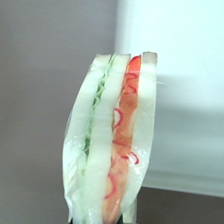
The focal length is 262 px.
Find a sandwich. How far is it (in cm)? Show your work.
Position in the image: (109, 165)
Edge pixels: (62, 161), (145, 173)
Size in pixels = √((145 - 62)² + (173 - 161)²) = 84 px
Actual size ≈ 4.1 cm
Depth = focal length · actual size / size in pixels = 262 · 4.1 / 84 = 12.8 cm
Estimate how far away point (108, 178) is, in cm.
12.2
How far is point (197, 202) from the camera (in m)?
0.32
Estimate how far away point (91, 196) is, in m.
0.12
